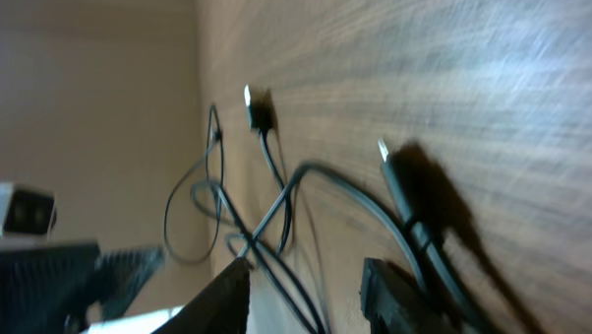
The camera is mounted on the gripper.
To bring the tool in line with the plug seen at column 261, row 112, nudge it left.
Along where the gripper points, the separation between its tips and the plug seen at column 261, row 112 is 11 centimeters.
To face the plug seen at column 261, row 112 head-on, the arm should shift in its camera frame up.
